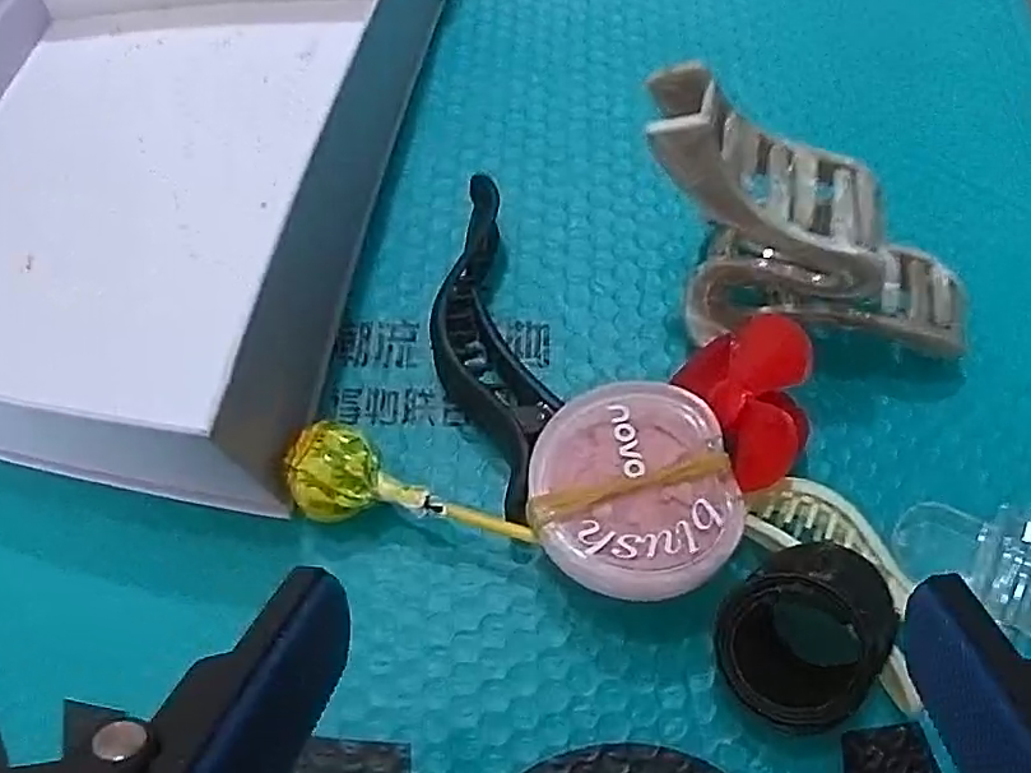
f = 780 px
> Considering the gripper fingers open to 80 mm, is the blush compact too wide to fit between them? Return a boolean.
False
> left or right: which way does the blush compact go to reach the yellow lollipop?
Left
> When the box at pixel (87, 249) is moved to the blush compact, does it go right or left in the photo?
Right
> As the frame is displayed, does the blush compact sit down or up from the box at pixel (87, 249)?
Down
